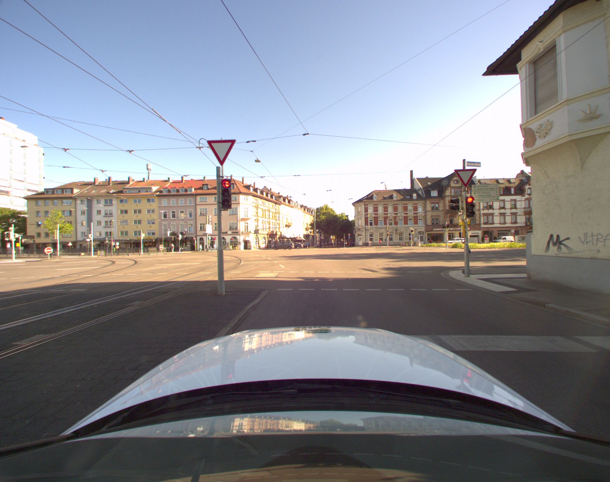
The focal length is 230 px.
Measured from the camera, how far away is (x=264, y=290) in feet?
22.2

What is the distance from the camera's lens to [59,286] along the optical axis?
27.0 ft

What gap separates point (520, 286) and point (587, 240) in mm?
1887

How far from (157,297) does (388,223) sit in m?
56.8

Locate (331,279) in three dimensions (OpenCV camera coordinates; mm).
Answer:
(866, 1510, 8683)

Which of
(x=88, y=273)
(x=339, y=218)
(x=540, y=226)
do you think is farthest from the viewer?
(x=339, y=218)

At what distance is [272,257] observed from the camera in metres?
20.4

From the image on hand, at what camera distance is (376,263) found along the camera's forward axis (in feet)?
46.8

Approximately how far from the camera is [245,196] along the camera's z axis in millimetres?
58820

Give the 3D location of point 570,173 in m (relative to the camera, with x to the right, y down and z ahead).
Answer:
(7.32, -1.82, 6.39)

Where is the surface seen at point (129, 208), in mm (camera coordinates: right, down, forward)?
(-46200, -7836, 58523)

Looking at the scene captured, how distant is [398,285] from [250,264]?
9.88m

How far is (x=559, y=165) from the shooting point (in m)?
6.60

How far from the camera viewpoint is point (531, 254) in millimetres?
7541

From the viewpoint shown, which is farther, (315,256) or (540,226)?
(315,256)

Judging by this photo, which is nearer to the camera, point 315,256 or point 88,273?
point 88,273

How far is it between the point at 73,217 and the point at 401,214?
275 feet

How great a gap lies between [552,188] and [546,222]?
1015 millimetres

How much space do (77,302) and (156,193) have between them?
6345 centimetres

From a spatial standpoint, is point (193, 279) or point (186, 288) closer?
point (186, 288)

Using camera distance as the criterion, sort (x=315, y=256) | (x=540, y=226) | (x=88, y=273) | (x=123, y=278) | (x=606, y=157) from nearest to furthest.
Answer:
1. (x=606, y=157)
2. (x=540, y=226)
3. (x=123, y=278)
4. (x=88, y=273)
5. (x=315, y=256)

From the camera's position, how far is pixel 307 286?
296 inches

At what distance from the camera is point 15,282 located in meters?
9.39
